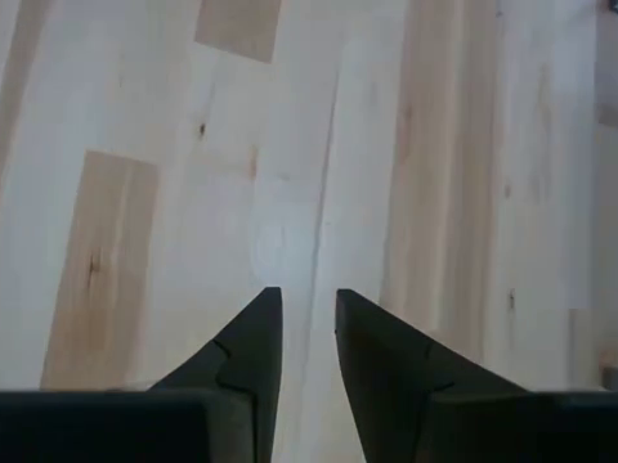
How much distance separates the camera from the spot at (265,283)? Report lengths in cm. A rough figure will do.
23 centimeters

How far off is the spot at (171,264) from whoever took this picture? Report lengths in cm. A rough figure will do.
22 centimeters

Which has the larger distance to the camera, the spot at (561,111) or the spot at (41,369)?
the spot at (561,111)

